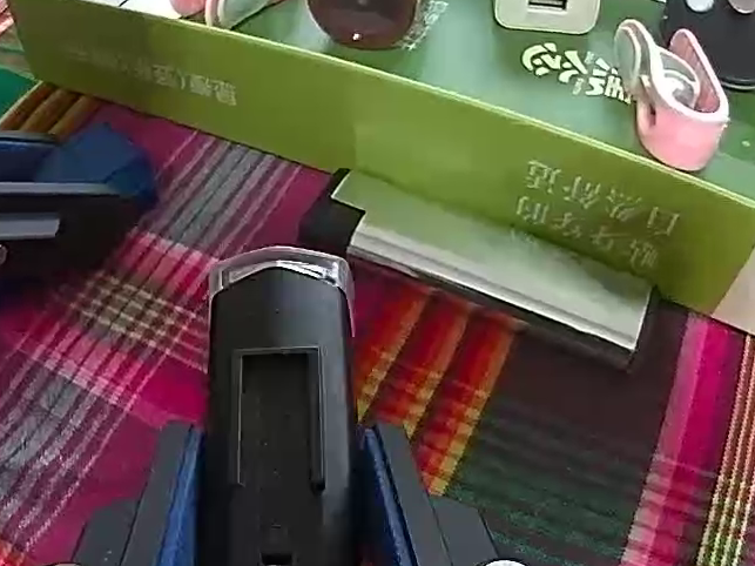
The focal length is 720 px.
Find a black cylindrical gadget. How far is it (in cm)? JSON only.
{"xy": [277, 530], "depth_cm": 10.2}
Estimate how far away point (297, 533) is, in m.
0.10
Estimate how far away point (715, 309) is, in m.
0.14
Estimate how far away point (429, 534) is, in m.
0.09
